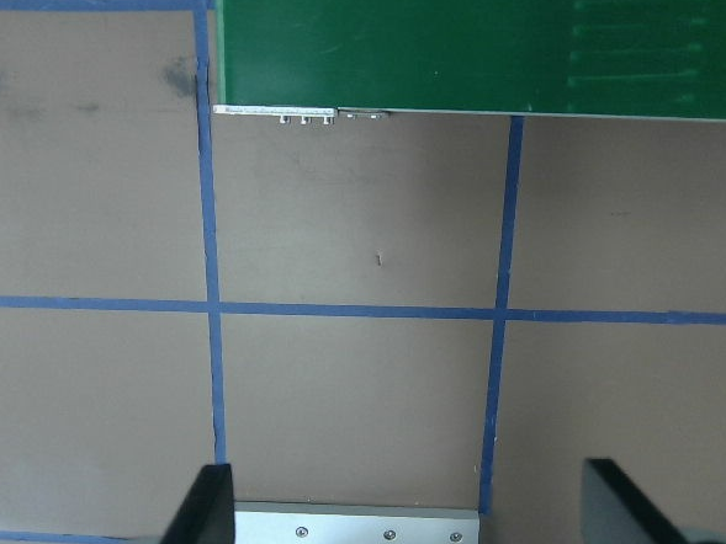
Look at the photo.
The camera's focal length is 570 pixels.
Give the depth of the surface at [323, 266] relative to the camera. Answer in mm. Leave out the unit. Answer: 469
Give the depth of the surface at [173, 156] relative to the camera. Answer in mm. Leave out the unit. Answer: 449
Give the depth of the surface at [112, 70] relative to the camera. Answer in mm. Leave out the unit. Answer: 433
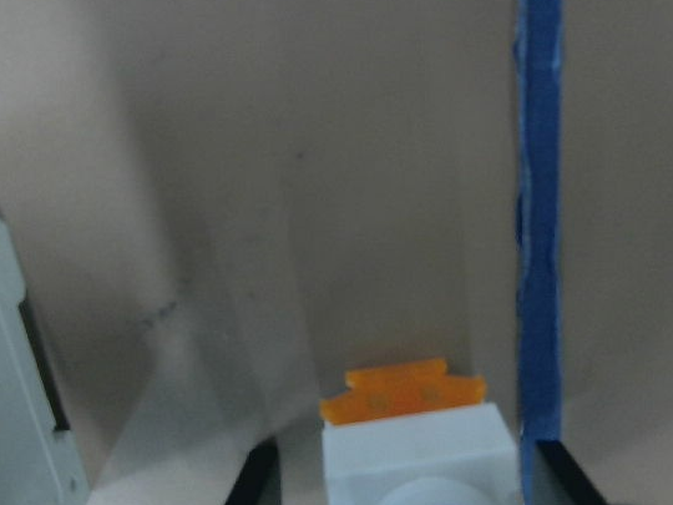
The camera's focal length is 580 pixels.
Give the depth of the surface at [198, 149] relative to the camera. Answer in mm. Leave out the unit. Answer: 116
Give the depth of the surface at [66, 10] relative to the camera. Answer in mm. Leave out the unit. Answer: 106
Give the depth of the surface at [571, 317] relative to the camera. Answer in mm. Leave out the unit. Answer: 135
